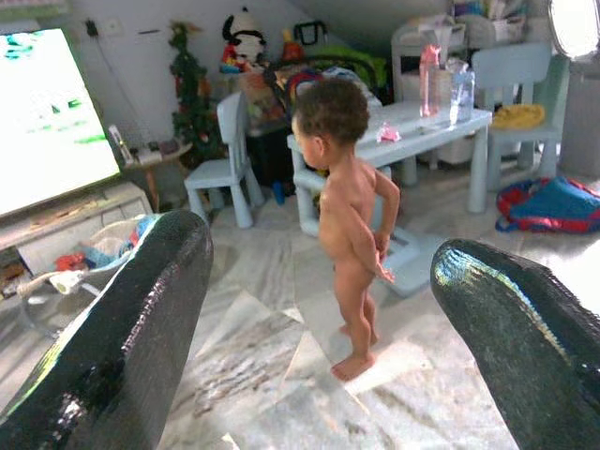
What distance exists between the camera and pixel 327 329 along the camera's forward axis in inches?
48.16

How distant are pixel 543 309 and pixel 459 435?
1012 mm

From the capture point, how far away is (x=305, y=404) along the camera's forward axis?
3.325 ft

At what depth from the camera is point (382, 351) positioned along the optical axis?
1121 mm

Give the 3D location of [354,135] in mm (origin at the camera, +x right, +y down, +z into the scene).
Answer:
(108, -173, 795)

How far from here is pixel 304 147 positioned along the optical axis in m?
0.825

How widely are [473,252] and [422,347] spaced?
1.126 m

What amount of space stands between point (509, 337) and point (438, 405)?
1.035 m

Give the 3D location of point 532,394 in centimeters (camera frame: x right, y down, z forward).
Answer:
(4.1, 3.2, 6.9)

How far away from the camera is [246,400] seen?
41.24 inches

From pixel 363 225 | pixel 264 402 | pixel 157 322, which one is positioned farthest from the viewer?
pixel 264 402

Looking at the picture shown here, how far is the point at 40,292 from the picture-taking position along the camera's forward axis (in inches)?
53.10

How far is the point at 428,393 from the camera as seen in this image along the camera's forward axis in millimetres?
989

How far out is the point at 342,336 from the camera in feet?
3.907

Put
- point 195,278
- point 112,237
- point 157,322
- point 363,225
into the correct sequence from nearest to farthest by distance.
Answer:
point 157,322 < point 195,278 < point 363,225 < point 112,237

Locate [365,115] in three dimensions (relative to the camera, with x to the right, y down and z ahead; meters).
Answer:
(0.129, -0.213, 0.794)

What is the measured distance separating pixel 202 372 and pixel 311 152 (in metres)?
0.763

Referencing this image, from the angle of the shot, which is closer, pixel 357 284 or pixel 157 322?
pixel 157 322

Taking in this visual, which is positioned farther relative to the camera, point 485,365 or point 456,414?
point 456,414

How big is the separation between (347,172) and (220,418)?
0.729 metres

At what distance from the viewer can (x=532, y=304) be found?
6.9 centimetres

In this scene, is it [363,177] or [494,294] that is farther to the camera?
[363,177]

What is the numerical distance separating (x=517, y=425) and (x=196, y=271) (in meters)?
0.074
